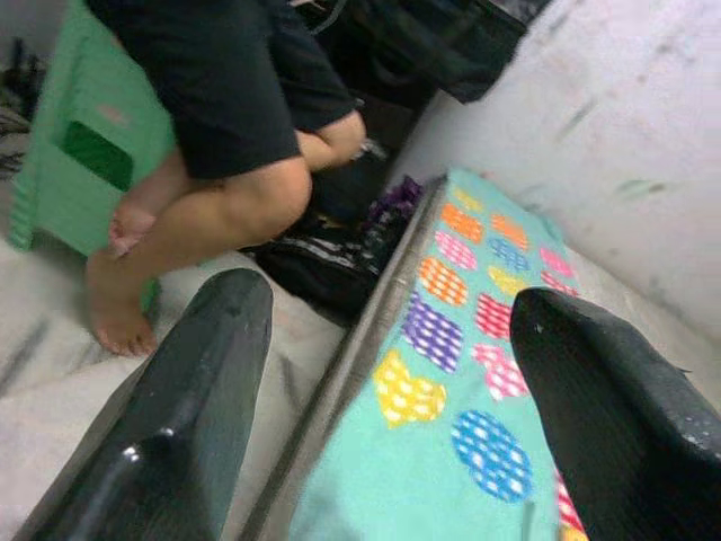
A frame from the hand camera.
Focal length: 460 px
How far off is point [585, 517] from whoever took this picture (inches)? No need to be exact.
3 inches
What's the distance to point [275, 179] from the camera position (inches)? No need to be exact.
26 inches
I want to know how far point [145, 310] is from point [443, 307]. Use inches. No need to be exact.
24 inches
Point [61, 45] is how far from the camera (inches)? No need to be exact.
29 inches
